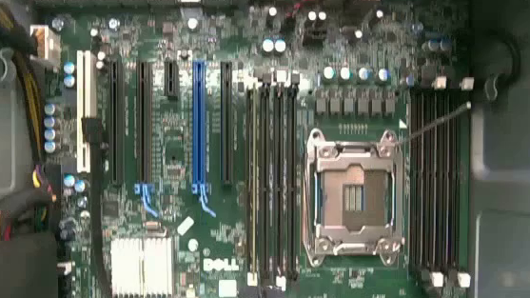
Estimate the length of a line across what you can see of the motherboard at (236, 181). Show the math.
Physical size ≈ 30.6 cm
Edge pixels: (64, 186), (467, 176)
Size in pixels = √((467 - 64)² + (186 - 176)²) = 403 px
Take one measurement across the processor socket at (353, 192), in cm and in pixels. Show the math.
Physical size ≈ 8.5 cm
Edge pixels: (353, 142), (353, 254)
Size in pixels = 254 - 142 = 112 px
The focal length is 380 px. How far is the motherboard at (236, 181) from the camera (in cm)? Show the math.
Depth = focal length × physical size / size in pixels = 380 × 30.6 / 403 = 28.9 cm
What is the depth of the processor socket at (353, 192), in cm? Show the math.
Depth = focal length × physical size / size in pixels = 380 × 8.5 / 112 = 28.8 cm
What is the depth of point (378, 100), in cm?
28.4
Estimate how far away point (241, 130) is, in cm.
28.2
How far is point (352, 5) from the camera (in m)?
0.27
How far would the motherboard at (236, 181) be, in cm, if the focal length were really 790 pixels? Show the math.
Depth = focal length × physical size / size in pixels = 790 × 30.6 / 403 = 60.0 cm
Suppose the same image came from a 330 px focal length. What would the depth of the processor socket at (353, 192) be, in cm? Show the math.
Depth = focal length × physical size / size in pixels = 330 × 8.5 / 112 = 25.0 cm
